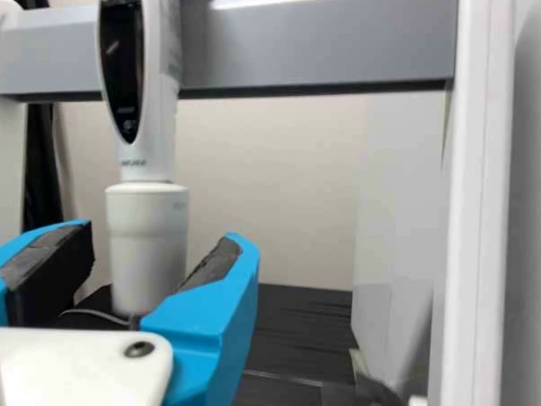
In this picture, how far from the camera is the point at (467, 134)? ~15.7 centimeters
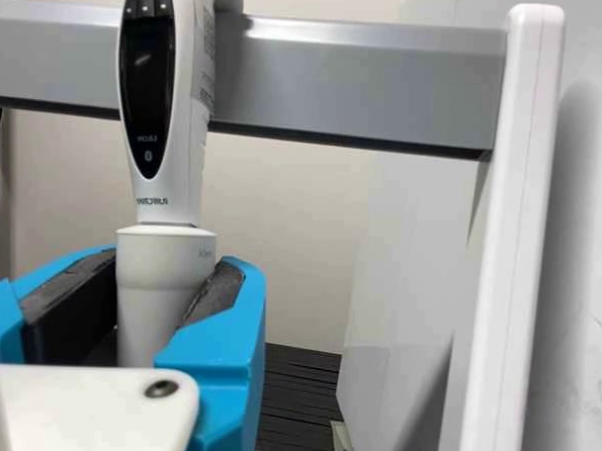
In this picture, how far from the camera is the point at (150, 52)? ~11.6 centimeters
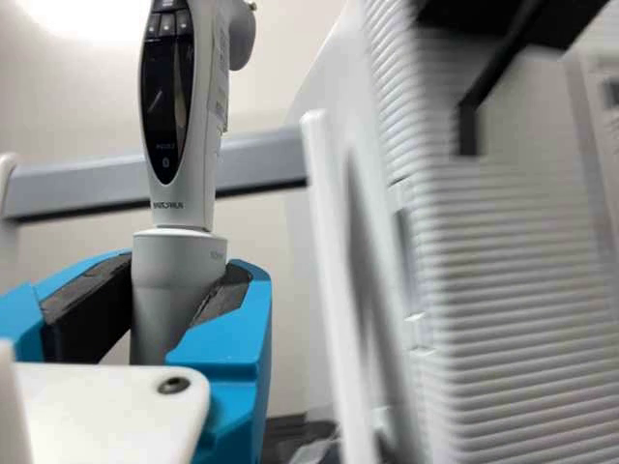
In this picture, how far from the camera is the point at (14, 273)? ~34.6 centimeters
